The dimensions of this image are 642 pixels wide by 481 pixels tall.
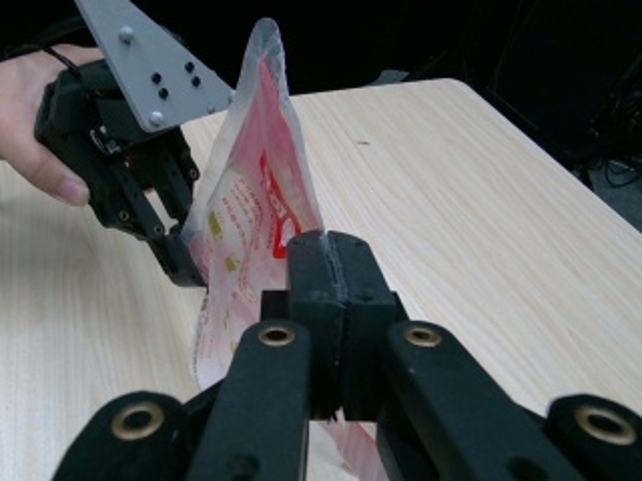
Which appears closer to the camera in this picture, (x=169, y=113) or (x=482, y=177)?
(x=169, y=113)

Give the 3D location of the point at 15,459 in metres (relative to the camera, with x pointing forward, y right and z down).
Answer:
(0.241, -0.180, 0.130)

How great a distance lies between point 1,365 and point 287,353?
0.990ft

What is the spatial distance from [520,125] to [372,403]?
5.383 feet

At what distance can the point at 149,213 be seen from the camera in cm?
24.4

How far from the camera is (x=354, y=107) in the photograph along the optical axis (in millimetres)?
548

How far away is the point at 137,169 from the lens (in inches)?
10.28

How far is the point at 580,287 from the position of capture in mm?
407

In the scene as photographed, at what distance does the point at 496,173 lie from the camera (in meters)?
0.501

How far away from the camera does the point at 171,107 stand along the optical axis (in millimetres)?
195

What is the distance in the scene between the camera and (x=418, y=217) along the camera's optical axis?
0.434 meters

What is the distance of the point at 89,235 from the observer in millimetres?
354

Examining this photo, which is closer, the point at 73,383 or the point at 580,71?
the point at 73,383

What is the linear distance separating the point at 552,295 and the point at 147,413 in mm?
408

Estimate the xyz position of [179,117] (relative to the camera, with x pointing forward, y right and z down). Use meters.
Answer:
(0.198, -0.066, -0.058)

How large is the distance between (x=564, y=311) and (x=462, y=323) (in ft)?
0.318

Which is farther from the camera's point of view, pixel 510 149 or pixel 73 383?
pixel 510 149
